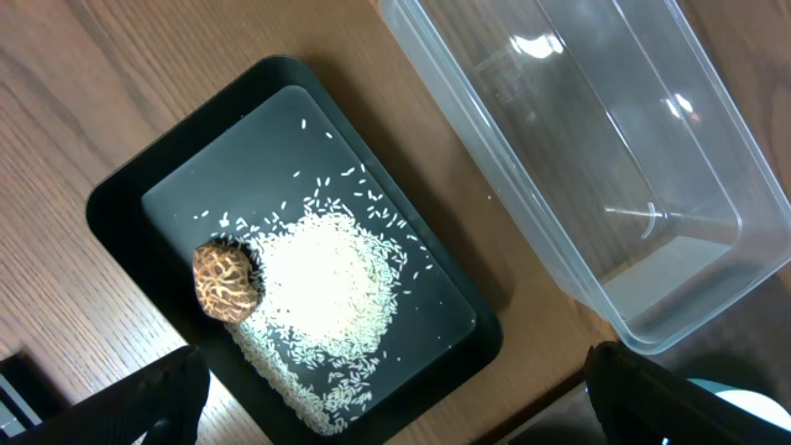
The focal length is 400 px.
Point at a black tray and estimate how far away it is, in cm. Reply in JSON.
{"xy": [174, 183], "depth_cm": 31.2}
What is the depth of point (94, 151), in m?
0.31
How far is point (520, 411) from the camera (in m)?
0.34
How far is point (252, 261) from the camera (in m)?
0.32
